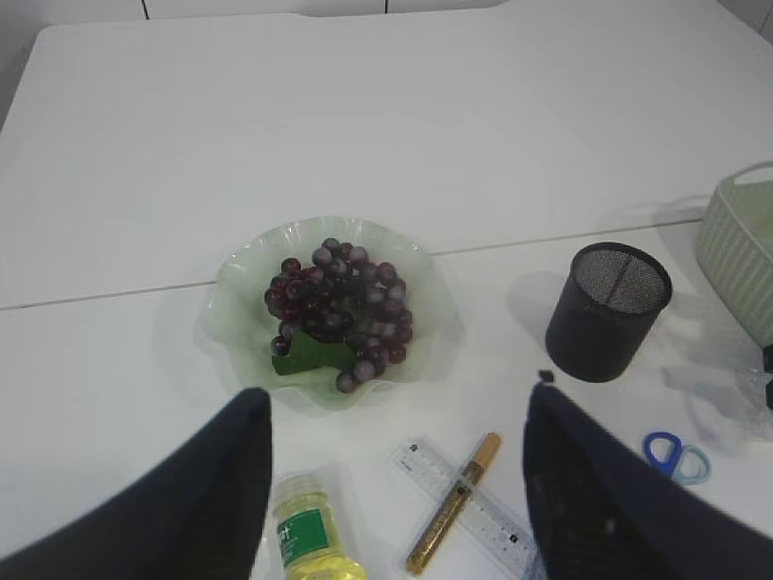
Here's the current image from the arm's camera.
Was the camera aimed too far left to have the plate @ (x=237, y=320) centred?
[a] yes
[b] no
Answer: b
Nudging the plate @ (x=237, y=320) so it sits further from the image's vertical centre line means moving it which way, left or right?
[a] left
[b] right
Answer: a
